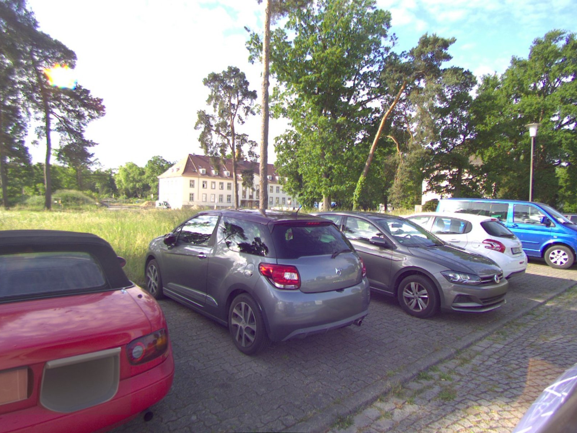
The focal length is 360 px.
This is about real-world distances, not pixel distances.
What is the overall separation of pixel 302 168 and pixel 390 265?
130 ft

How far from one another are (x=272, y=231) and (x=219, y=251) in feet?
2.50

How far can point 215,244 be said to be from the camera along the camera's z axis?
4.25 metres

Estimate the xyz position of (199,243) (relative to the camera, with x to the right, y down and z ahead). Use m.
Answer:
(-1.13, 0.33, 4.50)

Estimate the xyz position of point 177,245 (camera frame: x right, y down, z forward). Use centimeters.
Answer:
(-158, 40, 503)

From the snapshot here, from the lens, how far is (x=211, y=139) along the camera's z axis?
5376 centimetres

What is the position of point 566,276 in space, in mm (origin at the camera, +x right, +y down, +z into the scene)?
(6830, 1417, 9231)

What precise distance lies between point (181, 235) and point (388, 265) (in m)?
3.20

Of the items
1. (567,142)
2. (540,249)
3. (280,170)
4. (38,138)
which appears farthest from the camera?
(280,170)

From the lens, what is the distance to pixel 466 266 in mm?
5145

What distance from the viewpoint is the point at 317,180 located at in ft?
146

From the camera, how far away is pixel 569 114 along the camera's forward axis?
2113 inches

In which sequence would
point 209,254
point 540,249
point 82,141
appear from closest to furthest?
point 209,254, point 540,249, point 82,141

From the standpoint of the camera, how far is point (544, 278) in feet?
29.1

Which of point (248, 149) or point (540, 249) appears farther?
point (248, 149)

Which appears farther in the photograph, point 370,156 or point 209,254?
point 370,156

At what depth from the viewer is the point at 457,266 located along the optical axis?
514cm

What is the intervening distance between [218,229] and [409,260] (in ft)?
9.63

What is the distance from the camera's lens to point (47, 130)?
3592 centimetres

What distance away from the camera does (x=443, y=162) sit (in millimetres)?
49291

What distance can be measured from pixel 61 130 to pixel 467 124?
5180 cm

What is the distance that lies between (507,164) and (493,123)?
13071 millimetres

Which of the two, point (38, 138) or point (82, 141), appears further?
point (82, 141)
